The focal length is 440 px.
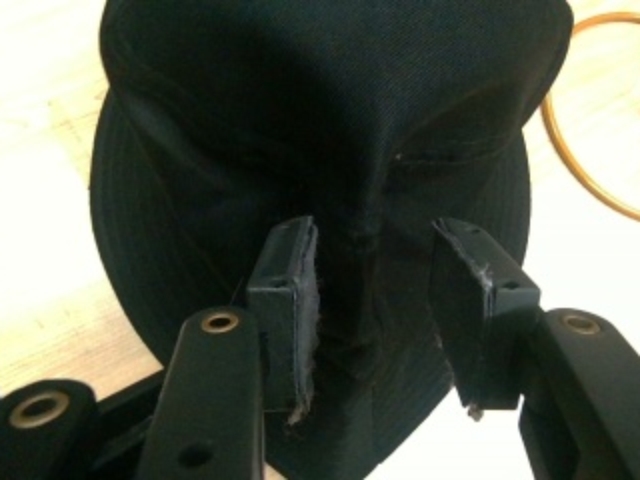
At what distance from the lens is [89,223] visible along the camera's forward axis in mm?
232

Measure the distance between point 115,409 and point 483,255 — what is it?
69 mm

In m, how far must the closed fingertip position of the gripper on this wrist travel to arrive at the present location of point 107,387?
0.166

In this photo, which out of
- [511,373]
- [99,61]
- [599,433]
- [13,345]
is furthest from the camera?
[99,61]

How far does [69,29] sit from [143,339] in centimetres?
18.7

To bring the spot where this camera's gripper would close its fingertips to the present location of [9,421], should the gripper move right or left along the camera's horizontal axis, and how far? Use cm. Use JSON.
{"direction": "left", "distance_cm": 5.3}

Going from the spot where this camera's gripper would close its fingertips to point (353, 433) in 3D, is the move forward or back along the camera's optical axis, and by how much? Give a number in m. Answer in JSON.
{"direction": "forward", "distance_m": 0.083}

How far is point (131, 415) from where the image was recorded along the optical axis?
6.6 cm

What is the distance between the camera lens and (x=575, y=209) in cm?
26.2

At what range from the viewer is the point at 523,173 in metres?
0.259

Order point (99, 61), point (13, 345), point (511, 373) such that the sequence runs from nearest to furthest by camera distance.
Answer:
point (511, 373), point (13, 345), point (99, 61)

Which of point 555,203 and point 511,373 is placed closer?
point 511,373

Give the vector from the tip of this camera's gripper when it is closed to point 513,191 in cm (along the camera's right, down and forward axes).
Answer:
(10.2, -3.7, 14.1)

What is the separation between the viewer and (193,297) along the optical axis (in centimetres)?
22.1

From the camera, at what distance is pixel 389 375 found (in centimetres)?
21.2

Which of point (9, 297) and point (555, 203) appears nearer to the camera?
point (9, 297)

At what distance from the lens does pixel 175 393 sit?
5.8 cm

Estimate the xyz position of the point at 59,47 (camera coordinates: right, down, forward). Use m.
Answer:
(-0.151, -0.112, 0.254)

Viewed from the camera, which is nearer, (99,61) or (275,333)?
(275,333)

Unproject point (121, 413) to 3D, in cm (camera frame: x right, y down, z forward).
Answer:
(-2.9, 2.5, 6.4)

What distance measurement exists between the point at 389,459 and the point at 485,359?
0.165 metres

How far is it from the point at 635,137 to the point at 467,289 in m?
0.278

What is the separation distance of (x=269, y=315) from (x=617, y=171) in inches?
11.23

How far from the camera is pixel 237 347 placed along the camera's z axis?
0.067m

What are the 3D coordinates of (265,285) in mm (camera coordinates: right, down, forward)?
(-10, 8, 77)

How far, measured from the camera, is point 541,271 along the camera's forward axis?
9.82 inches
